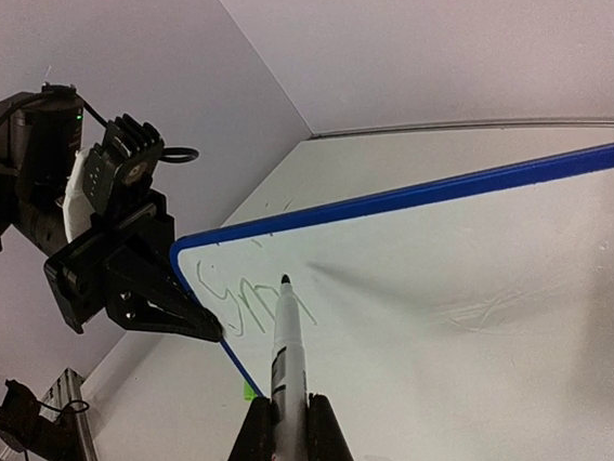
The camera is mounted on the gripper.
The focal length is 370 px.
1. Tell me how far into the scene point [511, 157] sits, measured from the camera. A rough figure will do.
411 millimeters
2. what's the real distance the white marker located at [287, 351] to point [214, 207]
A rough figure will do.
677 millimeters
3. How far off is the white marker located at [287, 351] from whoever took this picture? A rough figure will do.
110 millimeters
